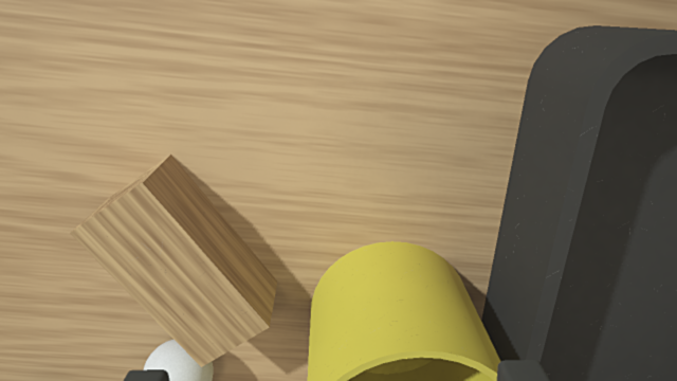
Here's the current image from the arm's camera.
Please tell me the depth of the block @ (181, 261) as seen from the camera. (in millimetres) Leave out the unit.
218

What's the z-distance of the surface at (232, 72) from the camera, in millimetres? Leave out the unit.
228

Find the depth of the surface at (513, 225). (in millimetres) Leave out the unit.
241

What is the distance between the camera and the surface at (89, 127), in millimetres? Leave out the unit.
236

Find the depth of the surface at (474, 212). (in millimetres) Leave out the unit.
257

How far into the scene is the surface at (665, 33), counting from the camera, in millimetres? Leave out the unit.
174

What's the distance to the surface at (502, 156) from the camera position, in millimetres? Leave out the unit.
246

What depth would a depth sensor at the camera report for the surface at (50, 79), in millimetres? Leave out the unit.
227

